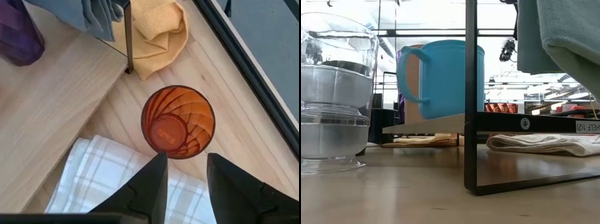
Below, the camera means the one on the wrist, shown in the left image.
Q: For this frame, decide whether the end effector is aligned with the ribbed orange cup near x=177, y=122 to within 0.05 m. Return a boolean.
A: false
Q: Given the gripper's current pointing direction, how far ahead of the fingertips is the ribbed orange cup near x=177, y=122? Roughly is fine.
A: The along-axis distance from the fingertips to the ribbed orange cup near x=177, y=122 works out to 0.27 m.
